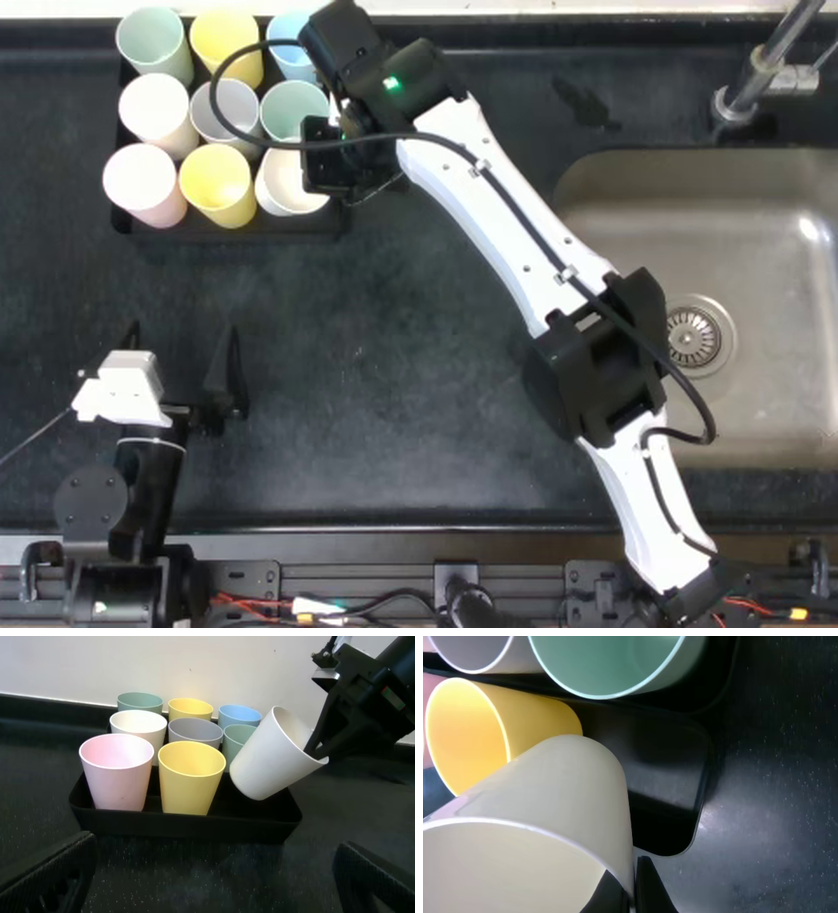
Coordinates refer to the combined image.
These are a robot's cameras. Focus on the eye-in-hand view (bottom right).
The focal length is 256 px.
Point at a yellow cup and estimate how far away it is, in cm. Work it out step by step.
Pixel: (475, 737)
Edges: (429, 748), (538, 695)
Size in the image = √((538 − 429)² + (748 − 695)²) = 121 px
Real size ≈ 7.8 cm
Depth = focal length × real size ÷ size in the image = 256 × 7.8 ÷ 121 = 16.5 cm
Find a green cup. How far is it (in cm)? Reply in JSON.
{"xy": [608, 659], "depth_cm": 16.2}
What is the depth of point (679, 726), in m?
0.179
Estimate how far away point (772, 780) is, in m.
0.166
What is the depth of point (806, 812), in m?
0.163
